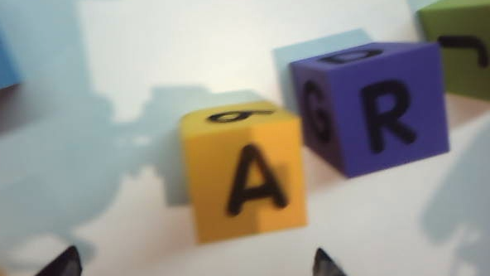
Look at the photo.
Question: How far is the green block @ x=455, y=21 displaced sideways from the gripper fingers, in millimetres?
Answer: right by 115 millimetres

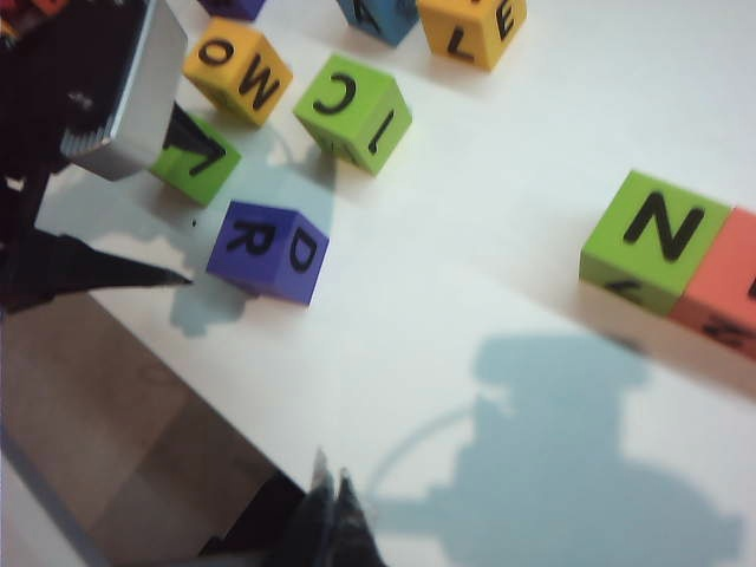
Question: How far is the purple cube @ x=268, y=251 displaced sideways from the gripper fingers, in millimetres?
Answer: left by 66 millimetres

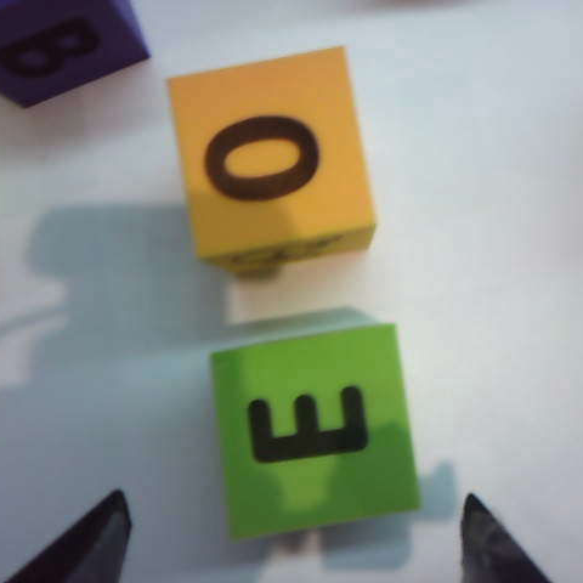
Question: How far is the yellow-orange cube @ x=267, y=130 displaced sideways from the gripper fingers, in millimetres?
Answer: left by 13 millimetres

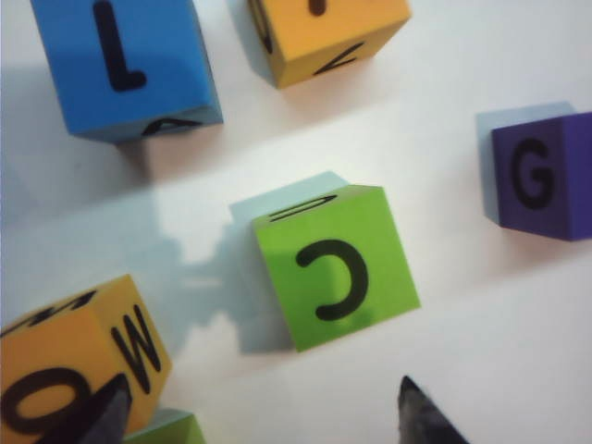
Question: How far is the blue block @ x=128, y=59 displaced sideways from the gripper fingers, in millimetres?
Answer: left by 51 millimetres

